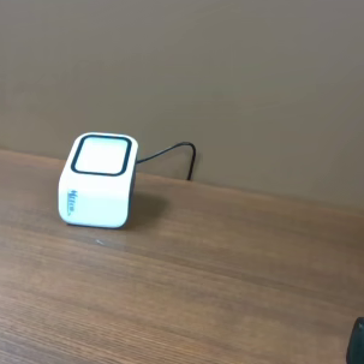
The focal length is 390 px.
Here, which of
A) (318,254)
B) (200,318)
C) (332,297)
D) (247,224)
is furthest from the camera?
(247,224)

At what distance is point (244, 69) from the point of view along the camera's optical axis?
1.853 feet

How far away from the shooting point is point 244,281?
41.8 cm

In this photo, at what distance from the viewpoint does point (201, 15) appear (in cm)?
54.9

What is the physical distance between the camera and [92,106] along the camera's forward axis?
2.110 feet

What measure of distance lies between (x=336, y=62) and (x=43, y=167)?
0.474 metres

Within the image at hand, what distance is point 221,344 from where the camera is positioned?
335 millimetres

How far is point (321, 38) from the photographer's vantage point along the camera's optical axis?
0.527 metres

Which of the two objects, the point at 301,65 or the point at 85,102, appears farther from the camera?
the point at 85,102

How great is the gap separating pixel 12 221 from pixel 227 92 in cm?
35.1

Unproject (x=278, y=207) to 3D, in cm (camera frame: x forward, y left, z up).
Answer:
(58.9, -14.2, -3.8)

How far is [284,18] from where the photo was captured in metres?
0.528

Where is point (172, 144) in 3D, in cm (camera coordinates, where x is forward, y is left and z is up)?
(63.7, 1.7, 6.0)

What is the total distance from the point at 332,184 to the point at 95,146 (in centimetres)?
35.7

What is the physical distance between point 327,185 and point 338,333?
289 mm

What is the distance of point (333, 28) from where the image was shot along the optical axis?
520 mm

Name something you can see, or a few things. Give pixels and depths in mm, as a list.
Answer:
- back wall [261,62]: 556 mm

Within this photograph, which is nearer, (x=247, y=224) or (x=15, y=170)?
(x=247, y=224)
